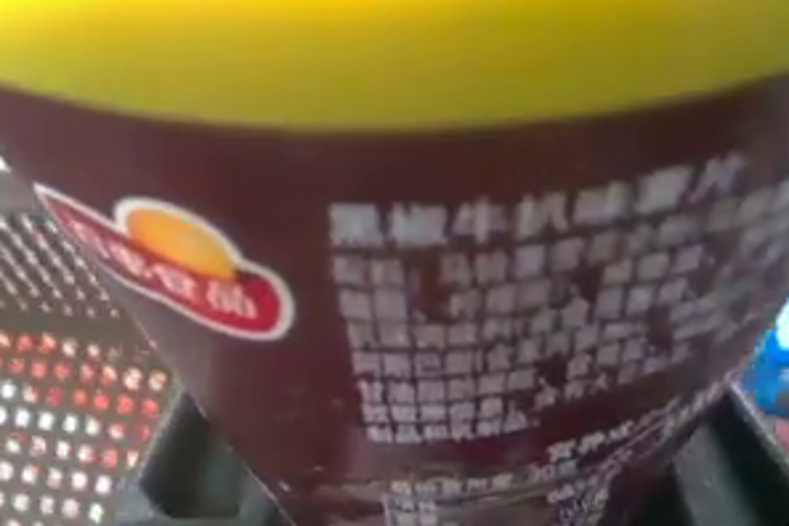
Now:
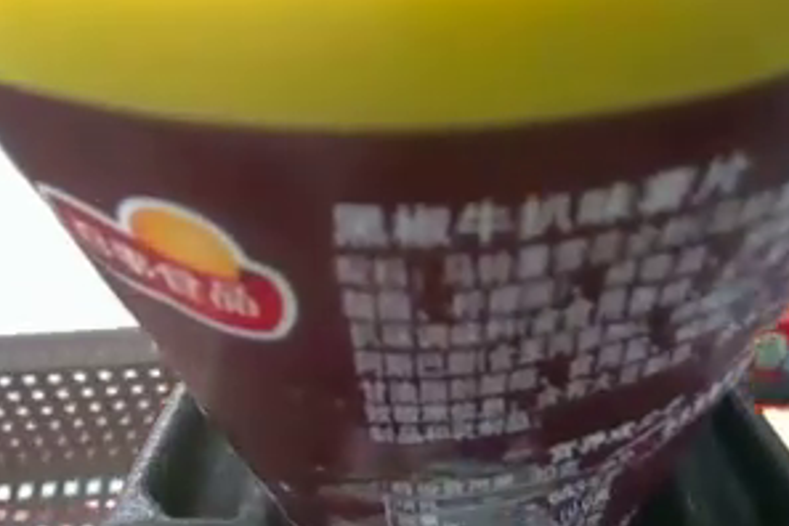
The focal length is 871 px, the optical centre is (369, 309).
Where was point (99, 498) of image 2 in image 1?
hidden
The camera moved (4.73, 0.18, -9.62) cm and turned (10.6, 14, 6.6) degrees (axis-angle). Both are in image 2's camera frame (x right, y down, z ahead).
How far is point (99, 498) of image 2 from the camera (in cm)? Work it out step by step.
Same point in image 1: hidden, so can't triangulate
Estimated depth ≈ 40.9 cm
